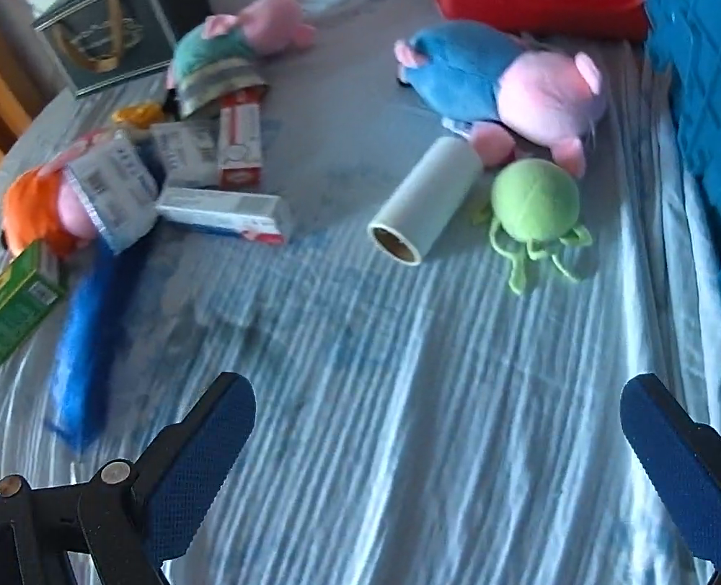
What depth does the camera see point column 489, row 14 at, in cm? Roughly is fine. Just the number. 40
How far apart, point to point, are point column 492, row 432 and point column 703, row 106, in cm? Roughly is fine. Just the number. 25
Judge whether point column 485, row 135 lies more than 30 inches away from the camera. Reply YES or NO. NO.
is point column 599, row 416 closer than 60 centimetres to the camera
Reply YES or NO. YES.
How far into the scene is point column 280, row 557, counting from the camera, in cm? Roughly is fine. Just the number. 26
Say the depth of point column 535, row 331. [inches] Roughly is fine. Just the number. 11
